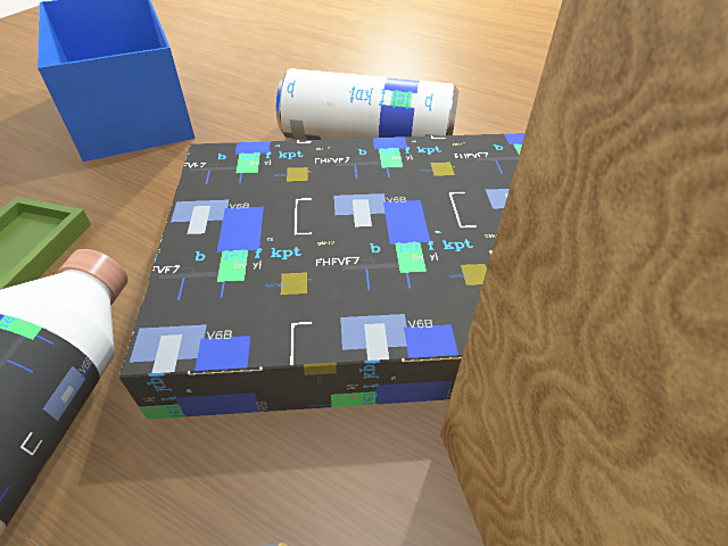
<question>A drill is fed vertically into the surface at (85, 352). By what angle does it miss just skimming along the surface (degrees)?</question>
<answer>15 degrees</answer>
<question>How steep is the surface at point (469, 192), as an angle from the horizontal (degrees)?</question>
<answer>0 degrees</answer>
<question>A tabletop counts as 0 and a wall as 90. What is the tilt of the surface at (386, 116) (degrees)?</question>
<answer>64 degrees</answer>
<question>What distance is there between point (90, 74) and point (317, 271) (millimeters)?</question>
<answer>235 millimeters</answer>
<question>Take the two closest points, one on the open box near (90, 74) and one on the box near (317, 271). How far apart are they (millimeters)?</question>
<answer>72 millimeters</answer>
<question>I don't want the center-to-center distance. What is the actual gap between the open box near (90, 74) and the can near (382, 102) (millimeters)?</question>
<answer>73 millimeters</answer>
